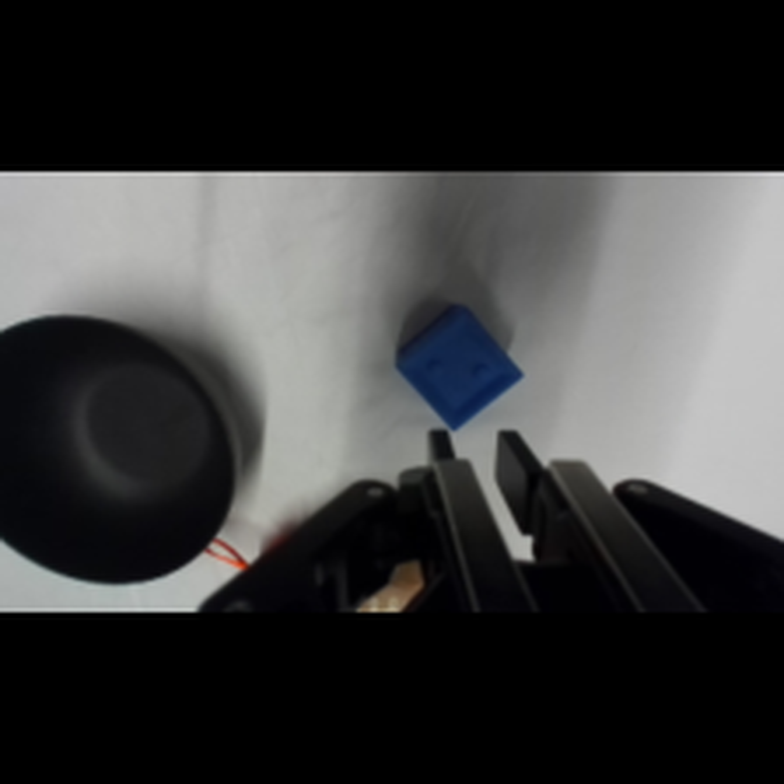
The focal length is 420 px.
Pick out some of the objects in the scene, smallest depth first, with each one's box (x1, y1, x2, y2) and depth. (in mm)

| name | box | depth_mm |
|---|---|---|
| blue cube | [396, 304, 525, 430] | 250 |
| black bowl | [0, 318, 238, 584] | 321 |

